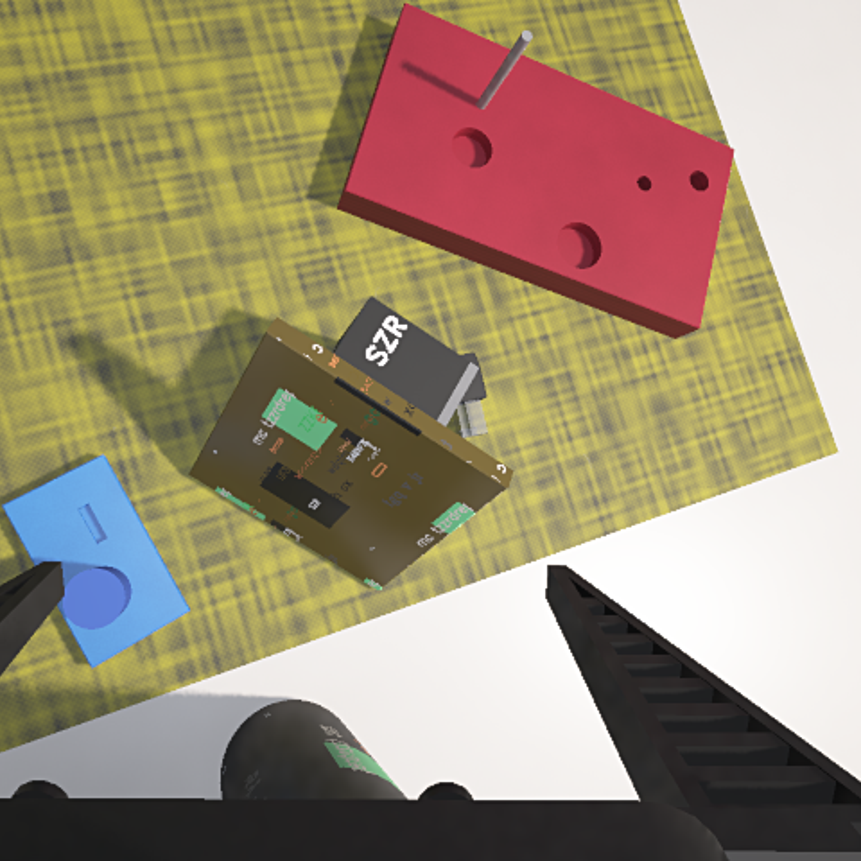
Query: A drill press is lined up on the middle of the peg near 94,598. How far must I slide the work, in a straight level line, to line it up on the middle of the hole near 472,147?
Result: 9.5 inches.
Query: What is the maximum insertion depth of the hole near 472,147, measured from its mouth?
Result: 0.3 inches.
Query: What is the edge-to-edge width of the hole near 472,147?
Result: 0.8 inches.
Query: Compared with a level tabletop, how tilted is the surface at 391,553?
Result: 63 deg.
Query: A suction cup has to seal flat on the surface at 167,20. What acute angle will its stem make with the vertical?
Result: 0 deg.
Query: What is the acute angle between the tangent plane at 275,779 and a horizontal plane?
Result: 90 deg.
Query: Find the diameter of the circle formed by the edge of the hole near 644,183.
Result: 0.3 inches.
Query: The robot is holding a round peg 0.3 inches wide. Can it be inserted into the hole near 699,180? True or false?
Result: True.
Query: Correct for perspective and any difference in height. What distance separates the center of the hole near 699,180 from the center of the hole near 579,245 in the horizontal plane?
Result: 3.0 inches.
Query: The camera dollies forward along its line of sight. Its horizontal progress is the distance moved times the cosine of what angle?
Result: 70 deg.
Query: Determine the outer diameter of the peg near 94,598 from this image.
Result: 0.8 inches.
